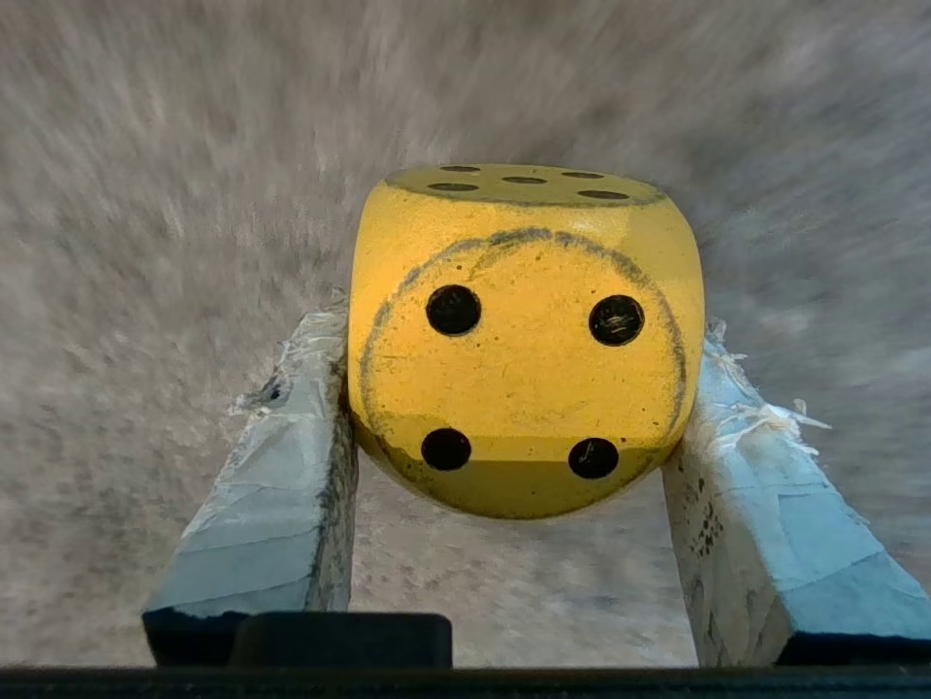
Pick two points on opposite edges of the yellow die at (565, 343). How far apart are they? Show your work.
Physical size ≈ 5.3 cm
Opposite edges: (348, 334), (702, 350)
Size in the image = sqrt((702 - 348)^2 + (350 - 334)^2) = 354 px
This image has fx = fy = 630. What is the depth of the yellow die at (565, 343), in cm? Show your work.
Distance from the camera = focal length * physical size / size in the image = 630 * 5.3 / 354 = 9.4 cm
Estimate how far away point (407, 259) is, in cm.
9.2
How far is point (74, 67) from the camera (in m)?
0.130
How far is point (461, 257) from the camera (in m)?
0.089
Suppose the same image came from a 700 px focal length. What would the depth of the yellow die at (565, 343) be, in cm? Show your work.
Distance from the camera = focal length * physical size / size in the image = 700 * 5.3 / 354 = 10.5 cm
